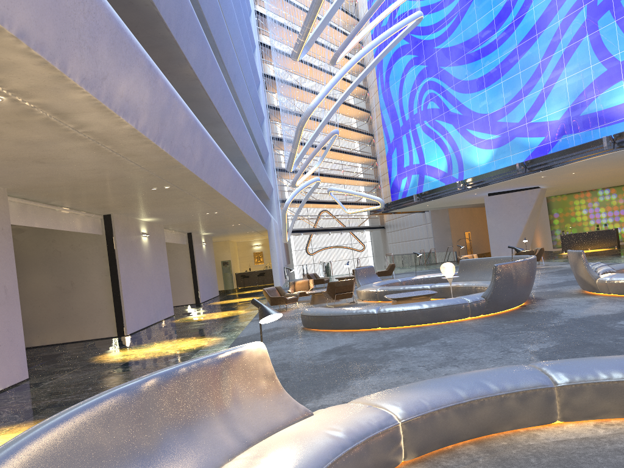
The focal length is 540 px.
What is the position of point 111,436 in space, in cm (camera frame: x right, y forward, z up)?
(-99, 266, -90)

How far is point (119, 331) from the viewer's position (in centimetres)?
1505

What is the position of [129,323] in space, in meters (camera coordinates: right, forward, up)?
(-5.19, 15.36, -2.03)

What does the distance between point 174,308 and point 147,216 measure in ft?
27.9

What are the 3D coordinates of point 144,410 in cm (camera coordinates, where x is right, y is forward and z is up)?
(-91, 294, -86)

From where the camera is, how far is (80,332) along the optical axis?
49.5 feet

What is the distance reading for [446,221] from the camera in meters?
45.8

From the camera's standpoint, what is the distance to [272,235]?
3140 centimetres

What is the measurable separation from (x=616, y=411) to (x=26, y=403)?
289 inches

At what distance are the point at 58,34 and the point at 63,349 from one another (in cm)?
1092

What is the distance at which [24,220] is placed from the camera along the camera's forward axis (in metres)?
10.9

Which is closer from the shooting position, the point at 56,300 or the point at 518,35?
the point at 56,300

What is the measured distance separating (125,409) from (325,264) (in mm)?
38769

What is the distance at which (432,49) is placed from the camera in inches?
1322

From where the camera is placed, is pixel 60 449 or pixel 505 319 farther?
pixel 505 319

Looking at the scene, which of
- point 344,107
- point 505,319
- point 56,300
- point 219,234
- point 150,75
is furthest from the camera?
point 344,107

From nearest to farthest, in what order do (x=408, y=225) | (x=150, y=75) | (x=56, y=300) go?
(x=150, y=75) < (x=56, y=300) < (x=408, y=225)

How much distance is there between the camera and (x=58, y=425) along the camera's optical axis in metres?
2.34

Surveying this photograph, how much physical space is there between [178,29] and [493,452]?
9.37 metres

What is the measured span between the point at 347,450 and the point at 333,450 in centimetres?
11

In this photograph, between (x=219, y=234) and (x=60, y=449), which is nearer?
(x=60, y=449)

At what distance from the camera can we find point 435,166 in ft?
114

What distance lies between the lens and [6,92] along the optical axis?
5130 millimetres
